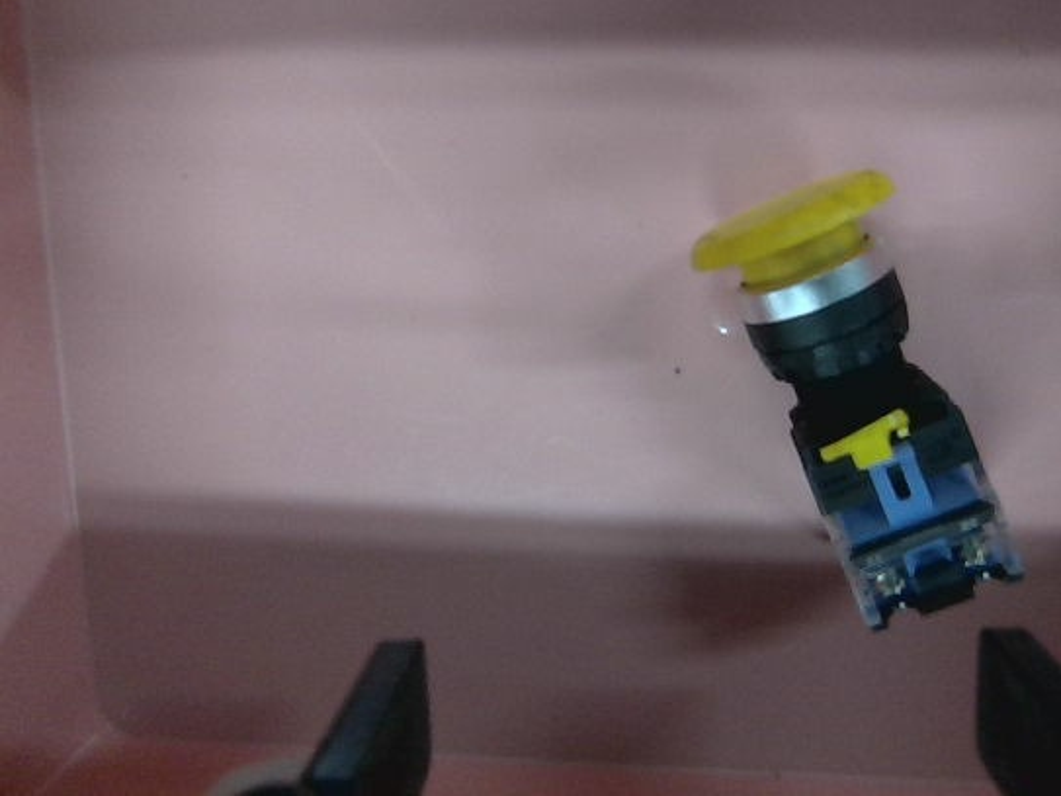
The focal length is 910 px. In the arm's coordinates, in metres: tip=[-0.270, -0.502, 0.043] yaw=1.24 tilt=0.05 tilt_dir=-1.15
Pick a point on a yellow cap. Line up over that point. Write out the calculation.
Yellow cap: pixel (802, 233)
Going straight down, the gripper lands at: (691, 564)
Offset right in the picture ≈ 0.018 m
Offset up in the picture ≈ 0.074 m
Picture right, in the arm's axes = (cos(yaw), sin(yaw)) = (cos(1.24), sin(1.24)) = (0.325, 0.946)
Picture up, in the arm's axes = (-sin(yaw), cos(yaw)) = (-0.946, 0.325)
Move = offset right · picture right + offset up · picture up = 0.018 · (0.325, 0.946) + 0.074 · (-0.946, 0.325) = (-0.064, 0.041) m
Target = tip + move = (-0.270, -0.502) + (-0.064, 0.041) = (-0.334, -0.461) m
Length of the move = √((-0.064)² + 0.041²) = 0.076 m
Lined up to begin with (within 0.02 m)? 0.076 ≥ 0.02, so no
